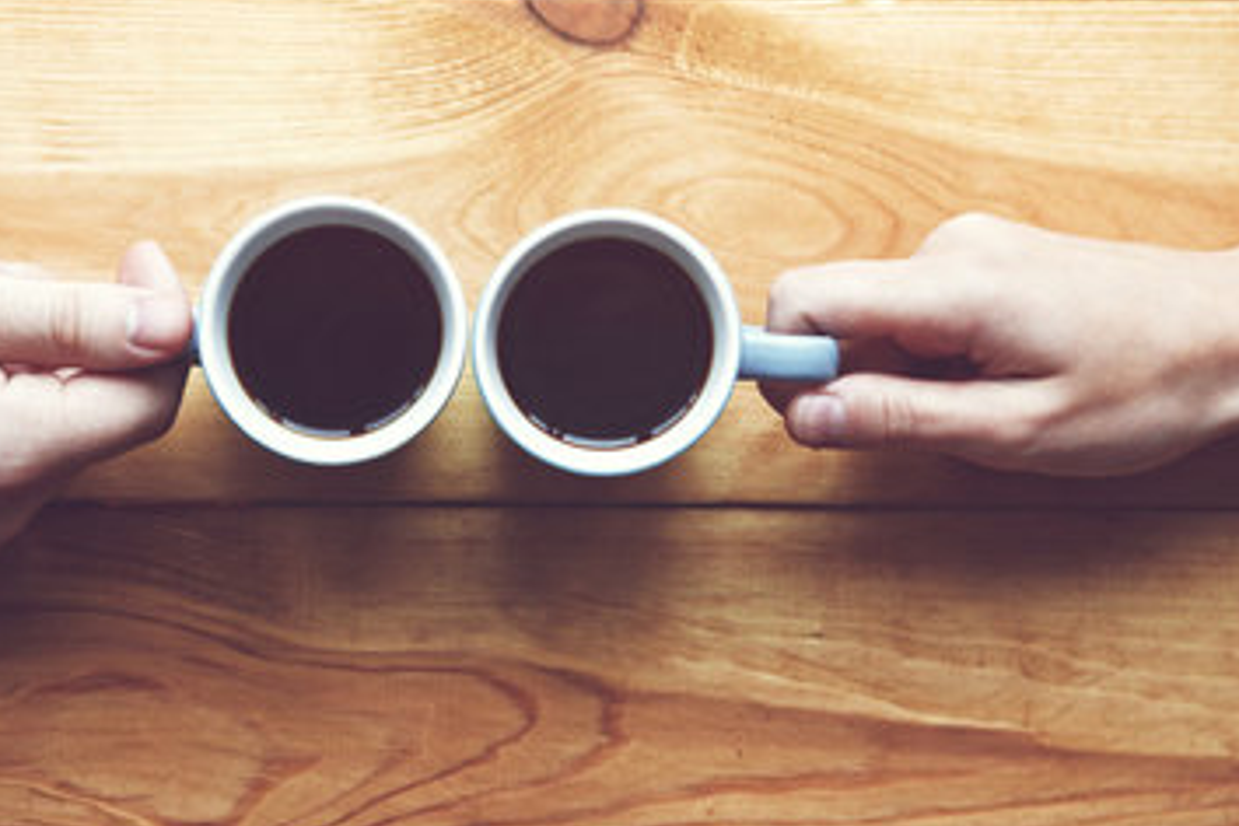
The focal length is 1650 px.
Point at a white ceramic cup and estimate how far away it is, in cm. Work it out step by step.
Location: (719, 358)
Opposite edges: (474, 341), (834, 355)
Apparent size = √((834 − 474)² + (355 − 341)²) = 360 px
Real size ≈ 11.3 cm
Depth = focal length × real size / apparent size = 1650 × 11.3 / 360 = 51.8 cm
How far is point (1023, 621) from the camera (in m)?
0.60
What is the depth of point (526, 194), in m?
0.60
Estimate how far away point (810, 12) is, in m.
0.60
